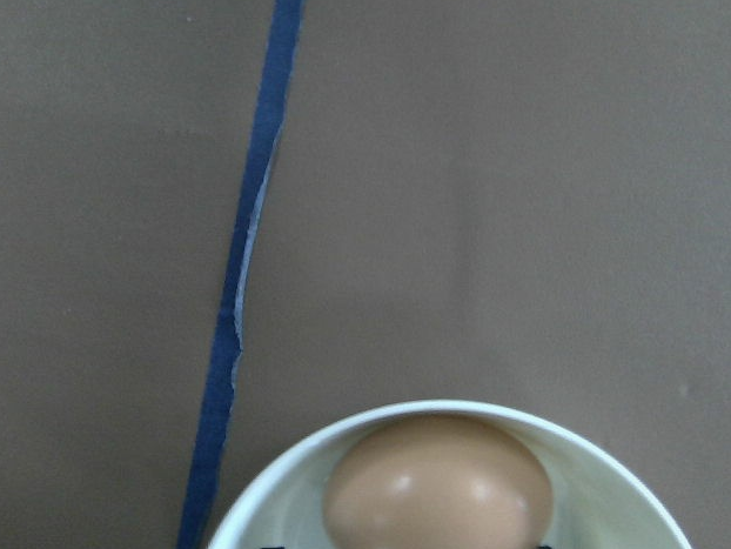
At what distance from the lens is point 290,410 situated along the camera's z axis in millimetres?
175

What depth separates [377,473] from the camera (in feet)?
0.464

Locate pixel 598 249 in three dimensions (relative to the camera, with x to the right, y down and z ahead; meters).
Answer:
(0.073, -0.008, 0.172)

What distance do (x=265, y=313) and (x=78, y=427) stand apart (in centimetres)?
7.2

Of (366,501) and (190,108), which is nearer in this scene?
(366,501)

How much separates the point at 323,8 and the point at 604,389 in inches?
6.00

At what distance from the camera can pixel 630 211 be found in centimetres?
17.2

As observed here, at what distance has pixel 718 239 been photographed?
0.169m

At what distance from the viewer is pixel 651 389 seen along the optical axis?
0.553 feet

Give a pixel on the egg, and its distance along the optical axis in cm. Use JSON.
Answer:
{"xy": [435, 489], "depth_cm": 13.7}

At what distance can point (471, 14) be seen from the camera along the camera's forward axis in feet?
0.583

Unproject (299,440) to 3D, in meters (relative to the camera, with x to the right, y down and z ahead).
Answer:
(-0.021, 0.053, 0.174)

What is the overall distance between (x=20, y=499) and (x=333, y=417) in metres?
0.107

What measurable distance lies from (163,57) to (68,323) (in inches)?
3.73

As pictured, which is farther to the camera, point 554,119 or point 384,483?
point 554,119

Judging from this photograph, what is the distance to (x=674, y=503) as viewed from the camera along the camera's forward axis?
0.166m

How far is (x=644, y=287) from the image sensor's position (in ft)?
0.558
